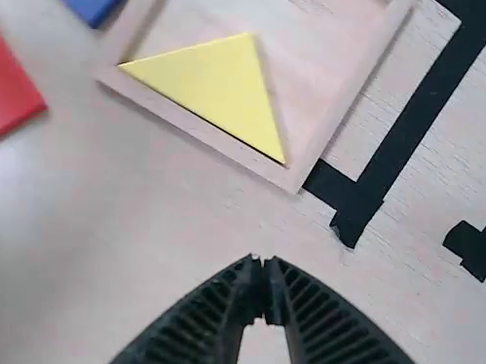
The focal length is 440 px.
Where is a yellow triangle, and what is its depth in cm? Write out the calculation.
Pixel: (221, 83)
Endpoints: (201, 117), (250, 33)
Size in the image = sqrt((250 - 201)^2 + (117 - 33)^2) = 97 px
True size: about 4.9 cm
Depth = focal length * true size / size in the image = 440 * 4.9 / 97 = 22.2 cm
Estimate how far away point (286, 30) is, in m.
0.23
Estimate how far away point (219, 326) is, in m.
0.10
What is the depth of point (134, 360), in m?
0.09
